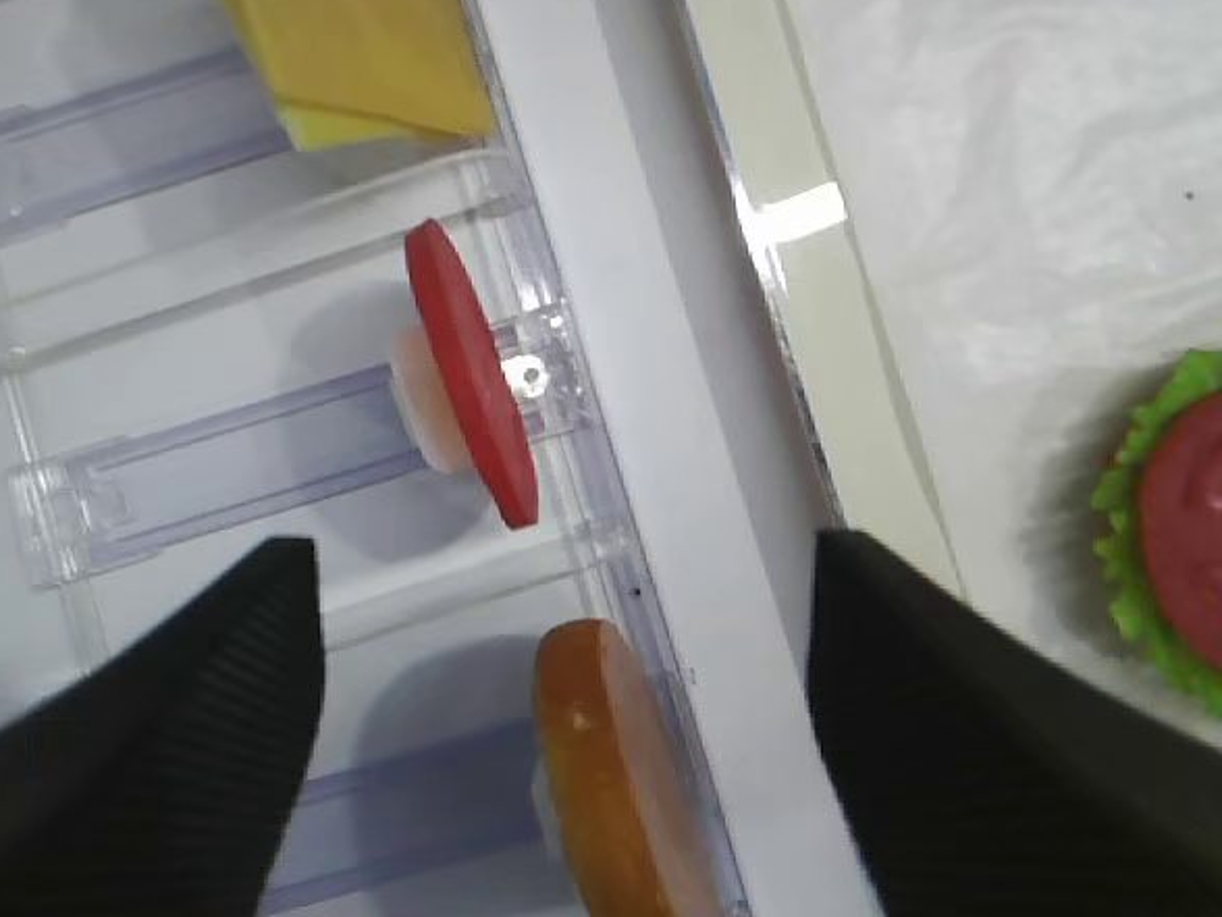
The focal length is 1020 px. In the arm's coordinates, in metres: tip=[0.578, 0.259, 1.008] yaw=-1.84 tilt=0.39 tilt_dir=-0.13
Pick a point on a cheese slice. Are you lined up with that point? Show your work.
Cheese slice: at (348, 25)
Spot straight below the gripper: (595, 466)
Gap right in the image ≈ -0.060 m
Gap up in the image ≈ 0.115 m
Image right, in the arm's axes = (cos(yaw), sin(yaw)) = (cos(-1.84), sin(-1.84)) = (-0.266, -0.964)
Image up, in the arm's axes = (-sin(yaw), cos(yaw)) = (0.964, -0.266)
Move = gap right × image right + gap up × image up = -0.060 × (-0.266, -0.964) + 0.115 × (0.964, -0.266) = (0.127, 0.027) m
Goal = tip + move = (0.578, 0.259) + (0.127, 0.027) = (0.705, 0.286) m
Length of the move = √(0.127² + 0.027²) = 0.130 m
Lined up (within 0.02 m)? 0.130 ≥ 0.02, so no
